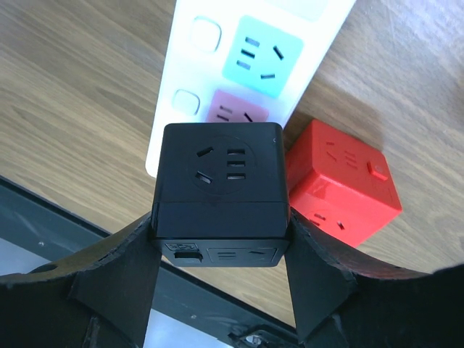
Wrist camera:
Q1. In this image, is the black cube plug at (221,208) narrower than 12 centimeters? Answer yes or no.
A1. yes

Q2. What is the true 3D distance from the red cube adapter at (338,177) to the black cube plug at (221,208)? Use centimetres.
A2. about 7.2 centimeters

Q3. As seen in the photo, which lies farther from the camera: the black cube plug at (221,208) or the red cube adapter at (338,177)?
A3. the red cube adapter

